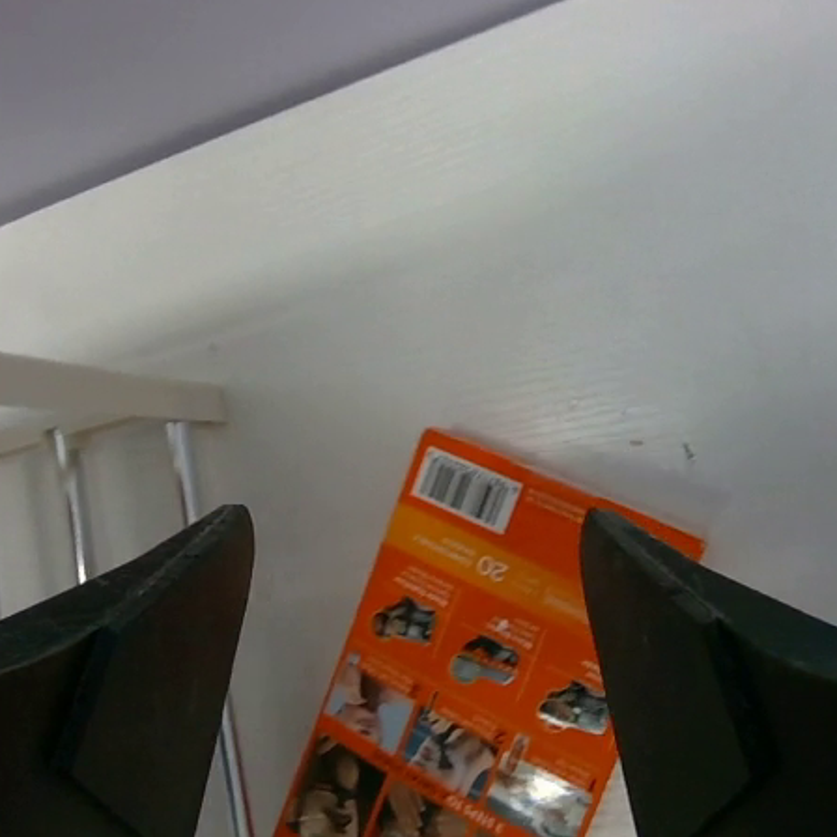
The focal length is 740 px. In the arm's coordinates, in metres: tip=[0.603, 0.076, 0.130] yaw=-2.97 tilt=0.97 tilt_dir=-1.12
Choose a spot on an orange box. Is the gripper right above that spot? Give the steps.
Orange box: at (464, 744)
Where the gripper would land: (521, 491)
Error right in the picture ≈ -0.019 m
Error up in the picture ≈ -0.085 m
Picture right, in the arm's axes = (cos(yaw), sin(yaw)) = (cos(-2.97), sin(-2.97)) = (-0.985, -0.171)
Picture up, in the arm's axes = (-sin(yaw), cos(yaw)) = (0.171, -0.985)
Move = error right × picture right + error up × picture up = -0.019 × (-0.985, -0.171) + (-0.085) × (0.171, -0.985) = (0.004, 0.087) m
Goal = tip + move = (0.603, 0.076) + (0.004, 0.087) = (0.607, 0.163) m
Length of the move = √(0.004² + 0.087²) = 0.087 m
Lined up (within 0.02 m)? 0.087 ≥ 0.02, so no
